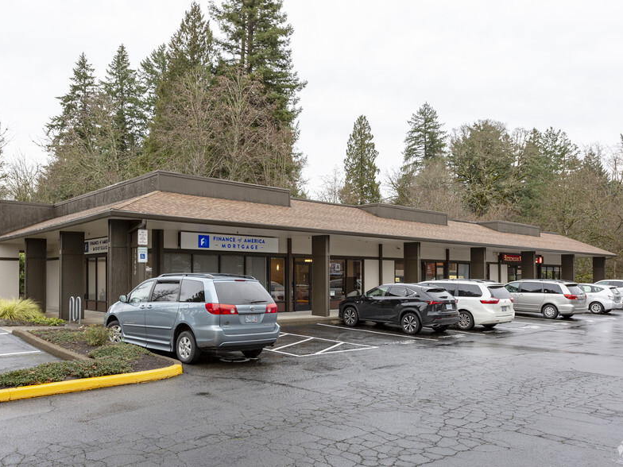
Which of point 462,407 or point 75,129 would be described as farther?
point 75,129

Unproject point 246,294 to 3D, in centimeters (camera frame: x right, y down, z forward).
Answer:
(-133, 125, 1046)

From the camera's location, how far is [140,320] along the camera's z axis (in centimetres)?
1132

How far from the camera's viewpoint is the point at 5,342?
12.6 meters

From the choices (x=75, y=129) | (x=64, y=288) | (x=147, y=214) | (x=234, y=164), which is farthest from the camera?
(x=75, y=129)

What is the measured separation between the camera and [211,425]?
616cm

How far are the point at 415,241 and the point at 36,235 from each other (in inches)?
639

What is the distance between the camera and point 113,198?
19.2 metres

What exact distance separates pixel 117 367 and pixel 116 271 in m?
6.46

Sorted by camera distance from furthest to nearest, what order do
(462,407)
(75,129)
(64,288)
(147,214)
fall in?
(75,129)
(64,288)
(147,214)
(462,407)

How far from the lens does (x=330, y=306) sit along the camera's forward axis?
24178mm

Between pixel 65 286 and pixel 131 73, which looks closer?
pixel 65 286

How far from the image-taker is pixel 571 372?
10.1 metres

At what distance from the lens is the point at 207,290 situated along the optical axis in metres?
10.2

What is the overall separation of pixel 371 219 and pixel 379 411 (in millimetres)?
19158

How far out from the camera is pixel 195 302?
1025 cm

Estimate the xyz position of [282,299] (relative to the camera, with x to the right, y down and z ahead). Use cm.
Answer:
(-128, 287, 2238)

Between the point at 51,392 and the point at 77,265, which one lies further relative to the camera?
the point at 77,265

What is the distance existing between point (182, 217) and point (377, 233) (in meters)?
8.88

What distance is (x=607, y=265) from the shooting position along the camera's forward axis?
48.2 meters

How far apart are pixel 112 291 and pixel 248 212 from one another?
18.9 feet

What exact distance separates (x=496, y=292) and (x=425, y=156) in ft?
180

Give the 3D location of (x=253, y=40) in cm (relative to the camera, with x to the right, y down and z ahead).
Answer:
(-473, -1585, 4178)
